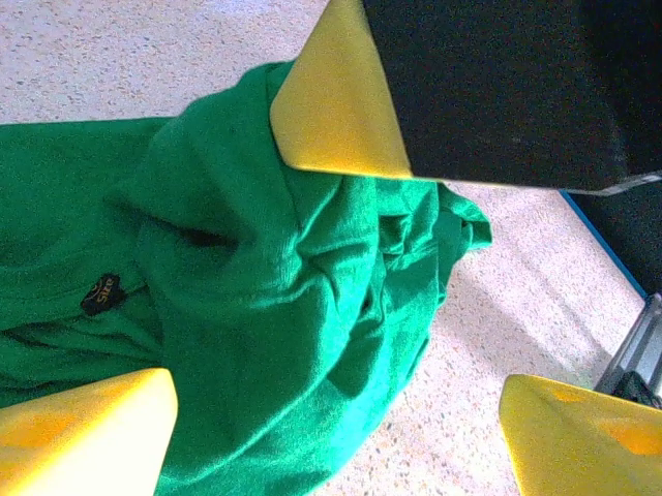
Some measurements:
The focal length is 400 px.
> What is the forward (approach-axis) distance from the jaw tips to the small dark label? Tell me briefly.
0.078 meters more.
> Is the small dark label leftwards compared to the claw?
yes
